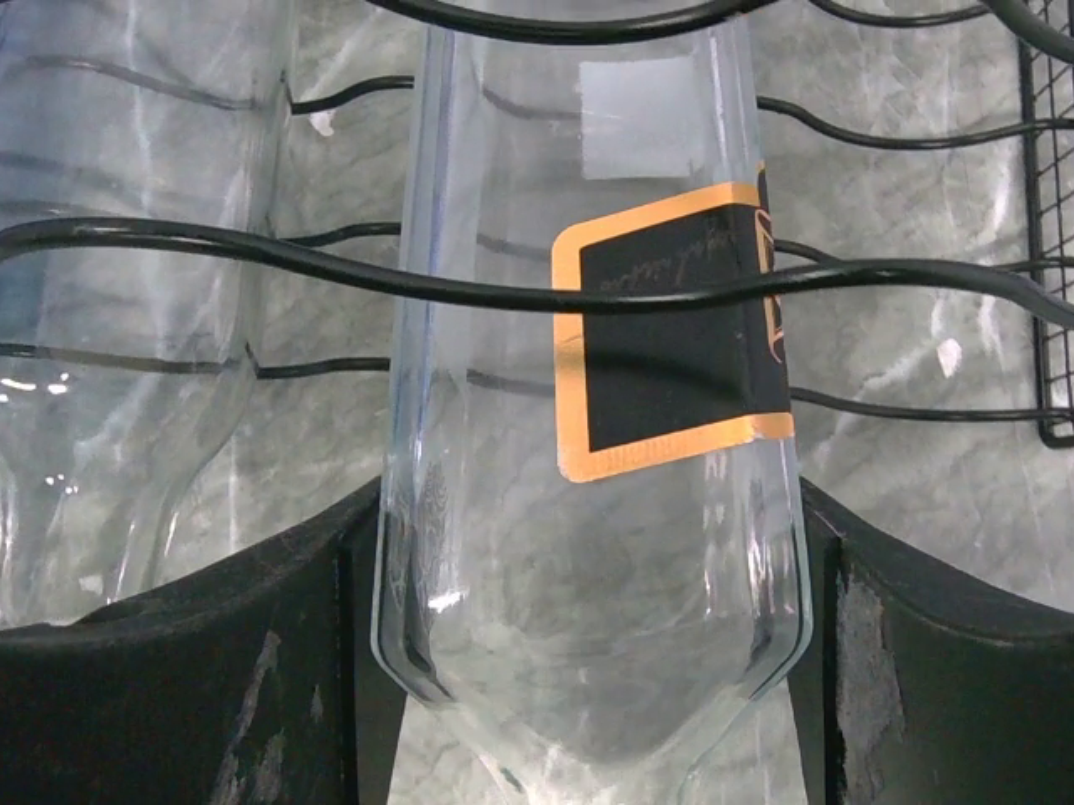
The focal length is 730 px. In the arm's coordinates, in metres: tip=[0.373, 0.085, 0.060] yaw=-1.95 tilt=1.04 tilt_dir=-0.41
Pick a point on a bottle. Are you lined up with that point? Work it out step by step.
Bottle: at (593, 619)
Spot straight below the gripper: (606, 490)
Gap right in the picture: about -0.002 m
Gap up in the picture: about -0.020 m
Picture right, in the arm's axes = (cos(yaw), sin(yaw)) = (cos(-1.95), sin(-1.95)) = (-0.370, -0.929)
Picture up, in the arm's axes = (-sin(yaw), cos(yaw)) = (0.929, -0.370)
Move = gap right * picture right + gap up * picture up = -0.002 * (-0.370, -0.929) + (-0.020) * (0.929, -0.370) = (-0.018, 0.009) m
Goal = tip + move = (0.373, 0.085) + (-0.018, 0.009) = (0.355, 0.094) m
Distance to move = sqrt((-0.018)^2 + 0.009^2) = 0.02012 m
Lined up (within 0.02 m)? 0.02012 >= 0.02, so no
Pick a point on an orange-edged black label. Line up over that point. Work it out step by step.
Orange-edged black label: at (672, 378)
Spot straight below the gripper: (606, 490)
Gap right in the picture: about 0.009 m
Gap up in the picture: about 0.013 m
Picture right, in the arm's axes = (cos(yaw), sin(yaw)) = (cos(-1.95), sin(-1.95)) = (-0.370, -0.929)
Picture up, in the arm's axes = (-sin(yaw), cos(yaw)) = (0.929, -0.370)
Move = gap right * picture right + gap up * picture up = 0.009 * (-0.370, -0.929) + 0.013 * (0.929, -0.370) = (0.009, -0.013) m
Goal = tip + move = (0.373, 0.085) + (0.009, -0.013) = (0.382, 0.072) m
Distance to move = sqrt(0.009^2 + (-0.013)^2) = 0.016 m
Lined up already (within 0.02 m)? 0.016 < 0.02, so yes
